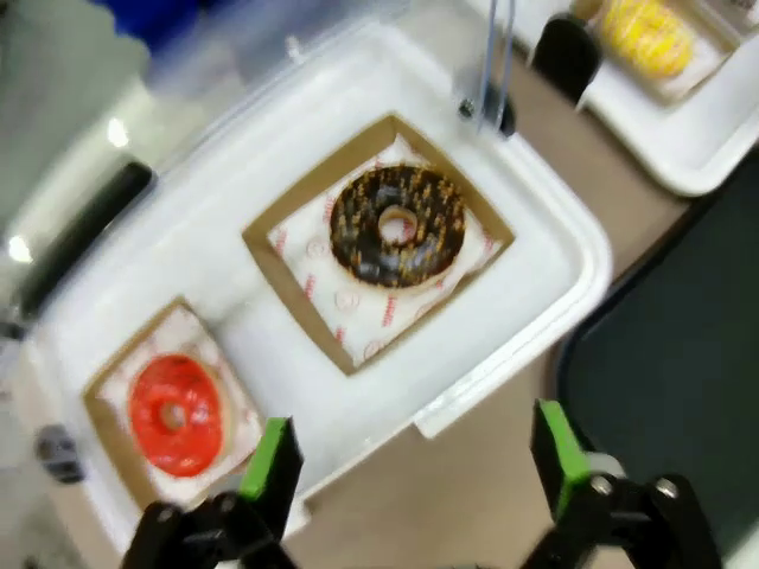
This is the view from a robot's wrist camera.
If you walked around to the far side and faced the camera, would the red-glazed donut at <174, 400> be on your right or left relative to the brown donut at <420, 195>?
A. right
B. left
A. right

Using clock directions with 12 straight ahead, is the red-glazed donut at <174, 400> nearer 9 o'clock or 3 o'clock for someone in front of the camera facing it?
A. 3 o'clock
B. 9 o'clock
A. 3 o'clock

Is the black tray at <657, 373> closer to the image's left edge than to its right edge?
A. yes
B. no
B. no

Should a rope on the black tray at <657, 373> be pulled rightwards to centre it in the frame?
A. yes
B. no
B. no

